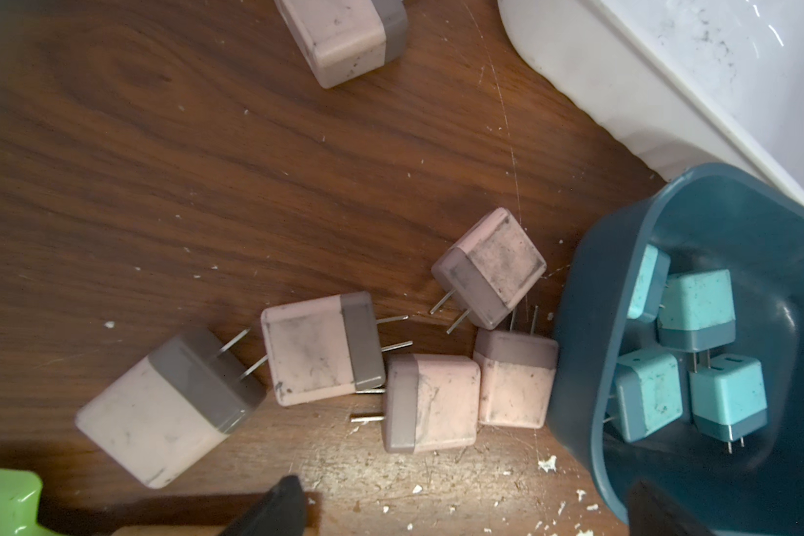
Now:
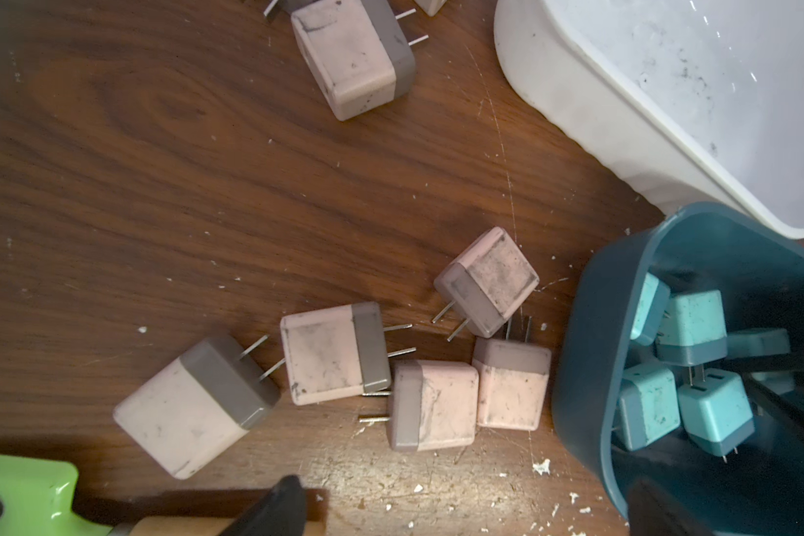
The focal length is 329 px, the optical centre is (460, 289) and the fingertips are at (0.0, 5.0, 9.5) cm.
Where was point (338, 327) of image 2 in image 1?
[326, 320]
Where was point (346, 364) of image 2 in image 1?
[335, 360]
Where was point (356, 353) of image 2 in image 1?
[346, 349]
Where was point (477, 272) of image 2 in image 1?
[479, 258]
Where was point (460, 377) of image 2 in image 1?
[460, 372]
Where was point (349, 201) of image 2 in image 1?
[337, 180]
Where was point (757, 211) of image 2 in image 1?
[782, 182]
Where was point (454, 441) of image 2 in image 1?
[454, 441]
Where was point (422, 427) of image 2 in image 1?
[419, 427]
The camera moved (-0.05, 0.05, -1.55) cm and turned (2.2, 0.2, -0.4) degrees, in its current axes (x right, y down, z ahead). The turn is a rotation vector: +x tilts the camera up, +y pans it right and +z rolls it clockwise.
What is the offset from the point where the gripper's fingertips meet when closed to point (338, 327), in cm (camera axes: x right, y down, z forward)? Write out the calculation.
Match in image 1: (326, 320)
Lens distortion: small
Without the rotation = (326, 320) rotated by (-2.2, -0.2, 0.4) degrees = (324, 332)
Shift in x = 324 − 338 = -14 px
Pixels from centre = 324 − 460 = -136 px
Depth = (focal length × move right − pixels from centre × move ahead) / shift = (329 × (-0.05) − (-136) × (-1.55)) / (-14) = (-16.45 − 210.8) / (-14) = -227.25 / (-14) = 16.2 cm
Right of the camera ≈ -6.0 cm
Down from the camera ≈ 1.7 cm
From the fingertips = (right, down, depth) − fingertips = (-6.0, 1.7, 16.2) − (0.0, 5.0, 9.5) = (-6.0, -3.3, 6.7) cm
Between the fingers? no
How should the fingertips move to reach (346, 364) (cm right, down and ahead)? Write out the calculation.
Match in image 1: (335, 360)
Lens distortion: small
Without the rotation = (335, 360) rotated by (-2.2, -0.2, 0.4) degrees = (332, 373)
Shift in x = 332 − 346 = -14 px
Pixels from centre = 332 − 460 = -128 px
Depth = (focal length × move right − pixels from centre × move ahead) / shift = (329 × (-0.05) − (-128) × (-1.55)) / (-14) = (-16.45 − 198.4) / (-14) = -214.85 / (-14) = 15.3 cm
Right of the camera ≈ -5.3 cm
Down from the camera ≈ 3.2 cm
From the fingertips = (right, down, depth) − fingertips = (-5.3, 3.2, 15.3) − (0.0, 5.0, 9.5) = (-5.3, -1.8, 5.8) cm
Between the fingers? no
